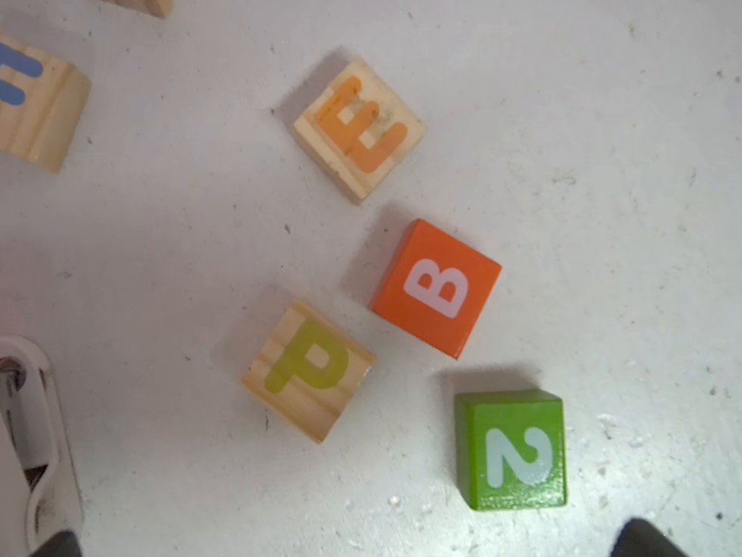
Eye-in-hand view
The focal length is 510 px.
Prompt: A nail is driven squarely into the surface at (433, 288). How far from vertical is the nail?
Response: approximately 2 deg

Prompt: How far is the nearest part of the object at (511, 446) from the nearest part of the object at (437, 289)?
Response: approximately 0.4 inches

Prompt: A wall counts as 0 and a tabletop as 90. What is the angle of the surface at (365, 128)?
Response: approximately 88 deg

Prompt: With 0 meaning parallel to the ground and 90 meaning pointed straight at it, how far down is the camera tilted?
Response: approximately 83 deg

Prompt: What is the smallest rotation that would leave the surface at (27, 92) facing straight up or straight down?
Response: approximately 2 deg

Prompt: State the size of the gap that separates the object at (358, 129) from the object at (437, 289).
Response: approximately 0.6 inches

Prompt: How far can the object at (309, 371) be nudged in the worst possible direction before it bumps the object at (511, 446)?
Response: approximately 1.1 inches

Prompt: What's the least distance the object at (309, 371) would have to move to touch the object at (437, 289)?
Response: approximately 0.4 inches

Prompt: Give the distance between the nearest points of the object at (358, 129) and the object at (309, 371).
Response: approximately 1.3 inches

